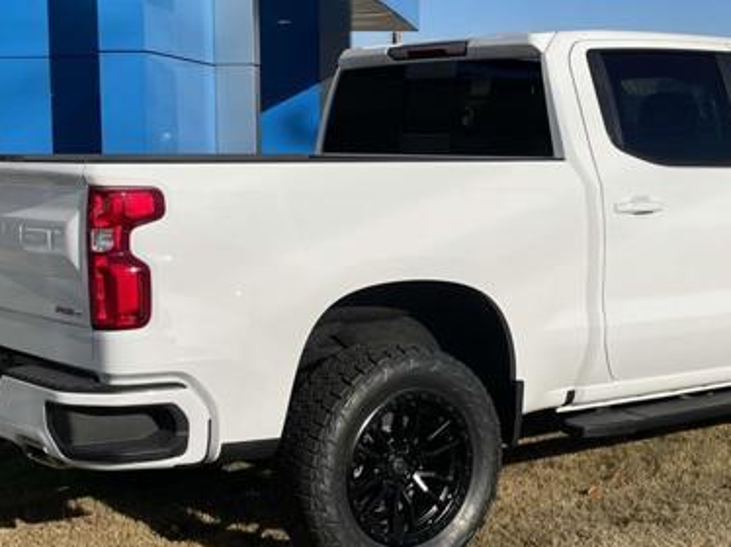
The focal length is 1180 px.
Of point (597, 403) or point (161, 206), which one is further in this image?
point (597, 403)

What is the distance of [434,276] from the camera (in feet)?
14.3

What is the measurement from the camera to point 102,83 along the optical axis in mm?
11668

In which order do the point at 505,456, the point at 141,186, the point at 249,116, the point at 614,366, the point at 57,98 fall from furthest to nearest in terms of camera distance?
the point at 249,116
the point at 57,98
the point at 505,456
the point at 614,366
the point at 141,186

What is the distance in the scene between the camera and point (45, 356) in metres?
4.11

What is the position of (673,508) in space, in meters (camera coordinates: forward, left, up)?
(5.12, -1.36, -1.04)

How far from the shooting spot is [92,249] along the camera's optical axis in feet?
12.3

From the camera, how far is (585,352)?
4.72 metres

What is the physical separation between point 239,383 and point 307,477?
1.42 feet

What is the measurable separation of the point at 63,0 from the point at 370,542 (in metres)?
8.78

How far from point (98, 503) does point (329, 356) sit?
1641mm

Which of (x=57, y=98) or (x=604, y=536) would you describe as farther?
(x=57, y=98)

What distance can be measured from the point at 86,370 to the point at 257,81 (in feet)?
36.0

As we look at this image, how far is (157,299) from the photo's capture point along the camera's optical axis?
3800mm

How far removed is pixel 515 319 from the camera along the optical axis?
454 cm

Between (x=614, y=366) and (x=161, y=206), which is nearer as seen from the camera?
(x=161, y=206)

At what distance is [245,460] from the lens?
415cm

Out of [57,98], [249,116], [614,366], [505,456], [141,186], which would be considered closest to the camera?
[141,186]

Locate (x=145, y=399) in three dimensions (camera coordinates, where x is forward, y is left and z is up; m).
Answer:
(3.81, 0.69, -0.40)

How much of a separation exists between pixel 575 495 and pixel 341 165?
2.13 metres

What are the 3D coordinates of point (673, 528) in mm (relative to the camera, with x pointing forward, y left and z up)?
(4872, -1289, -1070)

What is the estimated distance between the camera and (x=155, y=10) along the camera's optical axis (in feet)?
39.7

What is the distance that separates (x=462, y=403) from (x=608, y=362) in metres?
0.74
